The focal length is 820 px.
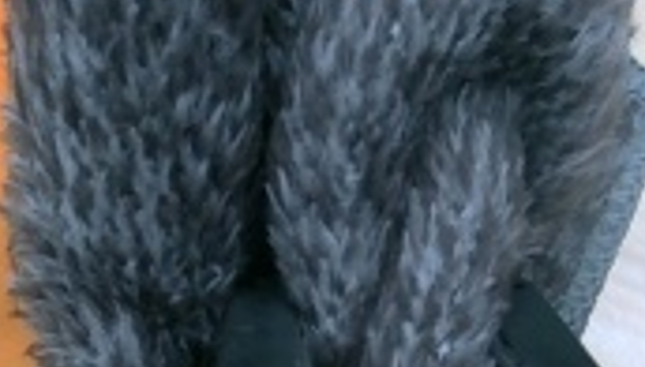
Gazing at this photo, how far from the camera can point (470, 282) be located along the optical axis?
0.08 m

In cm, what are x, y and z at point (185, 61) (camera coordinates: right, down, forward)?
(-1.3, -1.1, 8.0)

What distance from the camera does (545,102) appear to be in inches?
3.52

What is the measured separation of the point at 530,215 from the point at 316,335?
0.03m

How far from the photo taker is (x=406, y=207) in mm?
83

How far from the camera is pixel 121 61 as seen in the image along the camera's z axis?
7.8cm

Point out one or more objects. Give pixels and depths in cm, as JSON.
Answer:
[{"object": "grey fuzzy cloth", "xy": [358, 147], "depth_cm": 8.1}]

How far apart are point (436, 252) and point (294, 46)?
0.082 feet

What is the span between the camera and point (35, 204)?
8.3 cm

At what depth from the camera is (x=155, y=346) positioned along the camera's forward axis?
85mm

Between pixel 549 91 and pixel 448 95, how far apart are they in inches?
0.48

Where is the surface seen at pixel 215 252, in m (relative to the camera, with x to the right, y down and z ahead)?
(-0.011, 0.007, 0.086)

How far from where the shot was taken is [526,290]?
91 millimetres

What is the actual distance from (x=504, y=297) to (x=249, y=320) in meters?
0.03

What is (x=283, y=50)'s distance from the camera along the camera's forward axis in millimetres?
85
